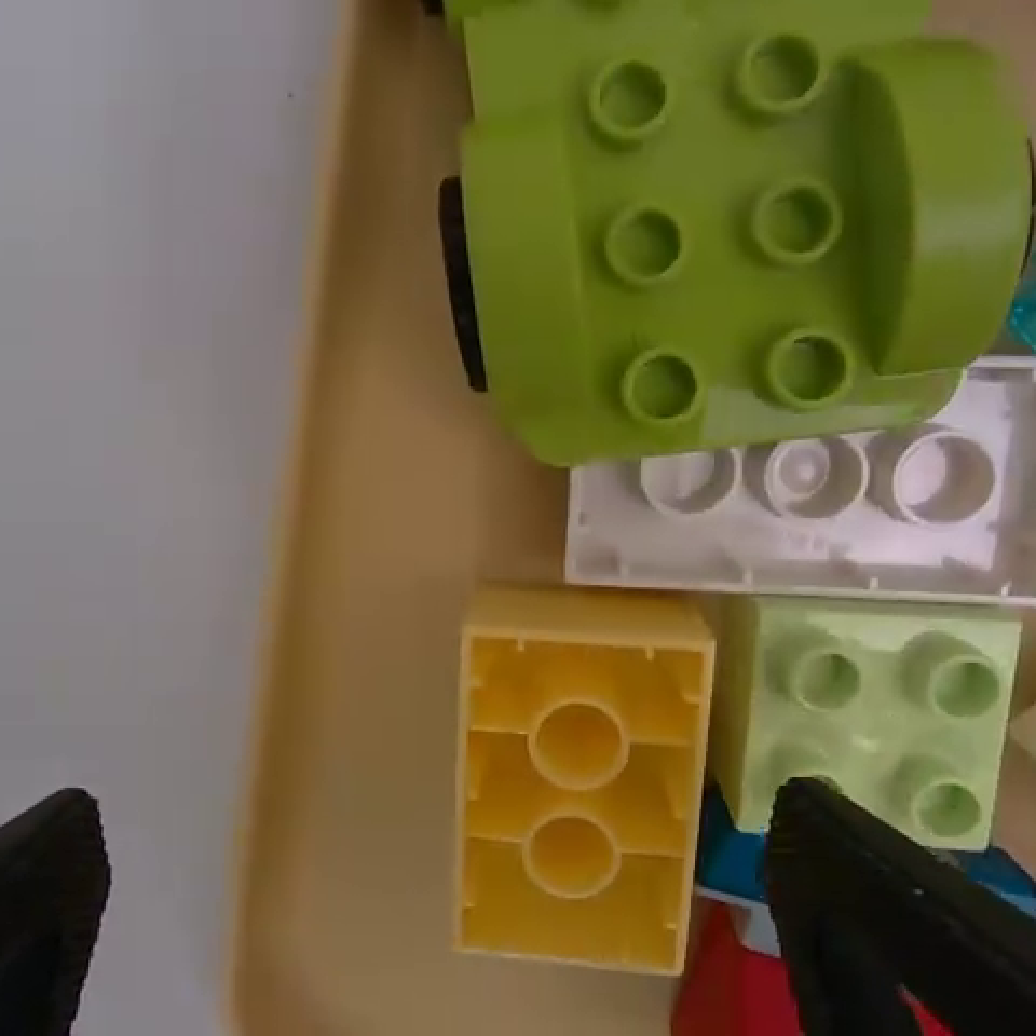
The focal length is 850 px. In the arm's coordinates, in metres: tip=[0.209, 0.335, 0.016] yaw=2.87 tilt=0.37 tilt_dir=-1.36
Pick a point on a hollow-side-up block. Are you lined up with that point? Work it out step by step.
Hollow-side-up block: pixel (577, 778)
Going straight down, the gripper lands at: (467, 748)
Gap right in the picture ≈ 0.016 m
Gap up in the picture ≈ -0.004 m
Picture right, in the arm's axes = (cos(yaw), sin(yaw)) = (cos(2.87), sin(2.87)) = (-0.963, 0.268)
Picture up, in the arm's axes = (-sin(yaw), cos(yaw)) = (-0.268, -0.963)
Move = gap right * picture right + gap up * picture up = 0.016 * (-0.963, 0.268) + (-0.004) * (-0.268, -0.963) = (-0.014, 0.008) m
Goal = tip + move = (0.209, 0.335) + (-0.014, 0.008) = (0.195, 0.343) m
Length of the move = sqrt((-0.014)^2 + 0.008^2) = 0.016 m
Lined up (within 0.02 m)? 0.016 < 0.02, so yes
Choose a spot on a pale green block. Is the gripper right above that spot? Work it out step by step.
Pale green block: pixel (873, 721)
Going straight down, the gripper lands at: (467, 748)
Gap right in the picture ≈ 0.056 m
Gap up in the picture ≈ 0.004 m
Picture right, in the arm's axes = (cos(yaw), sin(yaw)) = (cos(2.87), sin(2.87)) = (-0.963, 0.268)
Picture up, in the arm's axes = (-sin(yaw), cos(yaw)) = (-0.268, -0.963)
Move = gap right * picture right + gap up * picture up = 0.056 * (-0.963, 0.268) + 0.004 * (-0.268, -0.963) = (-0.055, 0.011) m
Goal = tip + move = (0.209, 0.335) + (-0.055, 0.011) = (0.154, 0.346) m
Length of the move = sqrt((-0.055)^2 + 0.011^2) = 0.056 m
Lined up (within 0.02 m)? 0.056 >= 0.02, so no
